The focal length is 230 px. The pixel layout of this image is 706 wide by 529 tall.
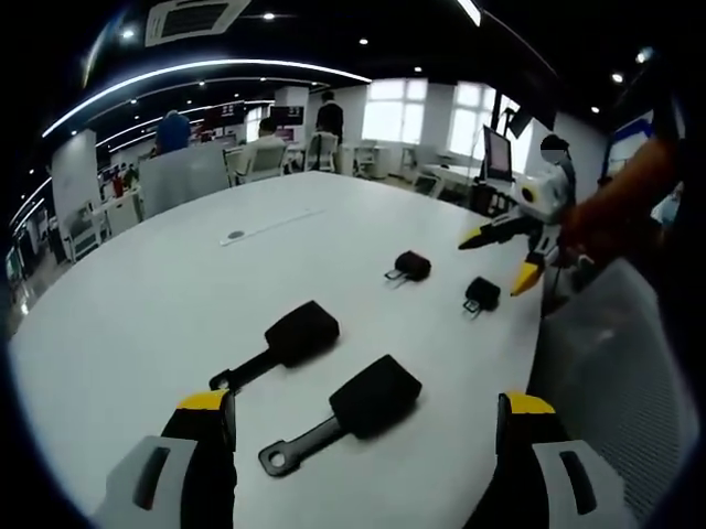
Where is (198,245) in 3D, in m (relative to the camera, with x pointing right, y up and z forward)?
(-0.384, 0.085, 0.433)

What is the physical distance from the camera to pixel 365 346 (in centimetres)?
26.1

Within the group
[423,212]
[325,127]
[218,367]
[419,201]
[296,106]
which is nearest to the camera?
[218,367]

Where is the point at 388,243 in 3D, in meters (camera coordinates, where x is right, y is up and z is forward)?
(0.049, 0.080, 0.475)

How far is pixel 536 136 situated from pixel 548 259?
12.105ft

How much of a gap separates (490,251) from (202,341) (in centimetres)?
58.1

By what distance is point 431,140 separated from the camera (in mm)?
3475

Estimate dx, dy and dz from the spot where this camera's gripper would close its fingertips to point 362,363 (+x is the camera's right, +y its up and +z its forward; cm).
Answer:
(-0.6, -2.9, 12.6)

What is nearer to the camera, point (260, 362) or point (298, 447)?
point (298, 447)

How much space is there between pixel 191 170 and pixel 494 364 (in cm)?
125.7

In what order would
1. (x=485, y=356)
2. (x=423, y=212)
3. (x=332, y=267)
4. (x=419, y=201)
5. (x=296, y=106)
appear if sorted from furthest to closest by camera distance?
(x=296, y=106)
(x=419, y=201)
(x=423, y=212)
(x=332, y=267)
(x=485, y=356)

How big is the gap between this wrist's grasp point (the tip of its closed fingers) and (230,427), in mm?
74

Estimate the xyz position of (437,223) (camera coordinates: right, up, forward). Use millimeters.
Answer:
(198, 160, 601)

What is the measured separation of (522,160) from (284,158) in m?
3.260

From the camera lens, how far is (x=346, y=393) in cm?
18.5

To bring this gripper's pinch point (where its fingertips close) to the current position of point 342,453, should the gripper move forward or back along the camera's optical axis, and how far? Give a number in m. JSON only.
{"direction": "forward", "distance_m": 0.044}

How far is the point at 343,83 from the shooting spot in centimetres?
386.9

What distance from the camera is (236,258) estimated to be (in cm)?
39.4

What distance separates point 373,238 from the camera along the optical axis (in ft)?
1.602

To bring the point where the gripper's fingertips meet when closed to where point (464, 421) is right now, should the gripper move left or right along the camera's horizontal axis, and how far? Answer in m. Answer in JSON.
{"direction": "right", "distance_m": 0.095}

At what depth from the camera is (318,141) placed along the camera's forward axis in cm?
246.9

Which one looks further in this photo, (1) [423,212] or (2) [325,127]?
(2) [325,127]

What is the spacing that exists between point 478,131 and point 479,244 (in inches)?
150.40

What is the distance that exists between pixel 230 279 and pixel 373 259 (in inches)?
9.96

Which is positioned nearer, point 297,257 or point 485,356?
point 485,356

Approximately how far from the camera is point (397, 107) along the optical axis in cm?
357.9

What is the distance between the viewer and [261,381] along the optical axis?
0.209 metres
